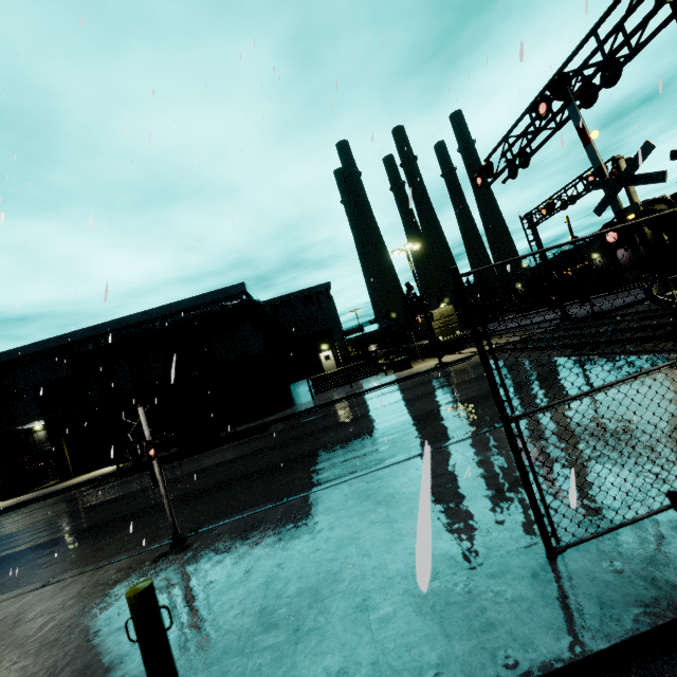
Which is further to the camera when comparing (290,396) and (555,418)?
(290,396)

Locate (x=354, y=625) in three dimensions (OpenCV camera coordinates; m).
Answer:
(0.16, 2.84, 3.34)

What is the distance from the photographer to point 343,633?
10.8ft

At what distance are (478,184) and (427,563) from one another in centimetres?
1693

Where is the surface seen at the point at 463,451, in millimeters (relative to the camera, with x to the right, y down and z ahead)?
(2553, 2295, 6895)

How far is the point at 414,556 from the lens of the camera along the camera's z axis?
13.4ft

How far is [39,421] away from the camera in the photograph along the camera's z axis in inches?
1041

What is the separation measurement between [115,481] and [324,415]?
12.4 meters

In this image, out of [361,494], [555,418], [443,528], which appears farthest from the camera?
[555,418]

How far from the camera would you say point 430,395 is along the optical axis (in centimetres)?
1542

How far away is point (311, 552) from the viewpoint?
4.91 meters

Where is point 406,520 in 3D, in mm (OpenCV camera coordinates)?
(998, 2670, 4953)

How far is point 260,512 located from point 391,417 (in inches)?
289

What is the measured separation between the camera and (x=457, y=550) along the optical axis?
396 centimetres

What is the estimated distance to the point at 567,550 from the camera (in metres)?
3.44

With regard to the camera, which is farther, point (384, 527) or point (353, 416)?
point (353, 416)

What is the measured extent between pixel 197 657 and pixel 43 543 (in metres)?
11.5

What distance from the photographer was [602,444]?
5.36m

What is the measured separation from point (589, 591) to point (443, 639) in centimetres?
132

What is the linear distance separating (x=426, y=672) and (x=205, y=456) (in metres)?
17.7

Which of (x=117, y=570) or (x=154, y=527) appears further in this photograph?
(x=154, y=527)

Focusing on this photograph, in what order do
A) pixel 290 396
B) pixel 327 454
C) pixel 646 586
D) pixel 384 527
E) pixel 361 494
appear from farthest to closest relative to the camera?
pixel 290 396 > pixel 327 454 > pixel 361 494 > pixel 384 527 > pixel 646 586

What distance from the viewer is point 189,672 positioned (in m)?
3.42
